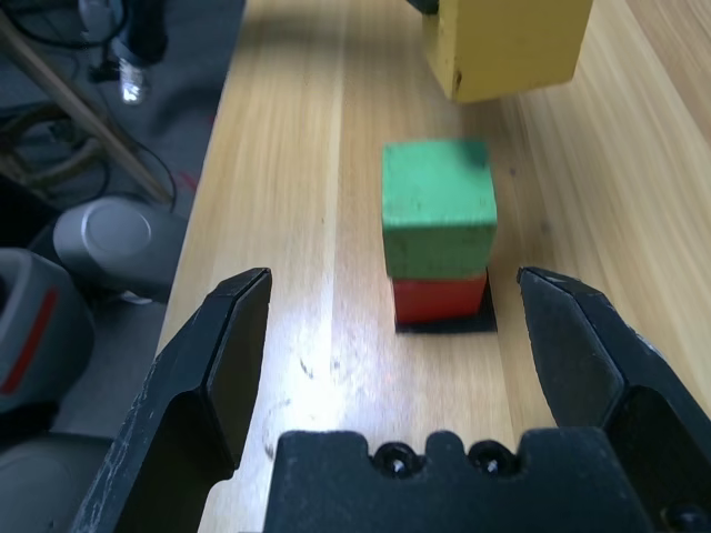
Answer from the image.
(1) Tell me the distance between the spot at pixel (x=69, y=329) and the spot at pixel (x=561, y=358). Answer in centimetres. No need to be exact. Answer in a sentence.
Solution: The spot at pixel (x=69, y=329) and the spot at pixel (x=561, y=358) sit about 40 centimetres from each other.
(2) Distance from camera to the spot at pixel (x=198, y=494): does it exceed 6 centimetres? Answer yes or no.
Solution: yes
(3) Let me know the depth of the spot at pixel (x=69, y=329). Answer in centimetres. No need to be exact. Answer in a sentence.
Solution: The estimated depth of the spot at pixel (x=69, y=329) from the camera is 38 centimetres.
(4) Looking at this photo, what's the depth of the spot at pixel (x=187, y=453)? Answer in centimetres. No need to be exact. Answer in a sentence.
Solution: The depth of the spot at pixel (x=187, y=453) is 8 centimetres.
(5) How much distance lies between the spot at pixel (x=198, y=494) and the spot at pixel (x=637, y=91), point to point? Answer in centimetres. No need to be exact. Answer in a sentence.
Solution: A string stretched from the spot at pixel (x=198, y=494) to the spot at pixel (x=637, y=91) would measure 32 centimetres.
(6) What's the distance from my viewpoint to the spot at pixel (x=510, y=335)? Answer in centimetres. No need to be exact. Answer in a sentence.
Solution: Along the camera's viewing axis, the spot at pixel (x=510, y=335) is 20 centimetres out.
